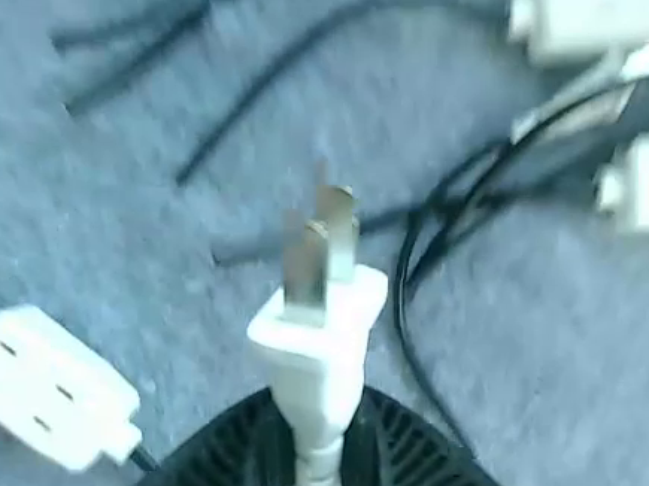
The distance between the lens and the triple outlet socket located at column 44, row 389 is 0.21 m.
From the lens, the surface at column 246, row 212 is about 0.23 m away.
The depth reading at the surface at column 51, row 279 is 0.23 m.
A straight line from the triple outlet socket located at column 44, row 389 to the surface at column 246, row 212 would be 0.08 m long.
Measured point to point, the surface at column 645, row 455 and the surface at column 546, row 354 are 0.05 m apart.
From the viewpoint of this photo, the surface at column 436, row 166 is 0.23 m away.
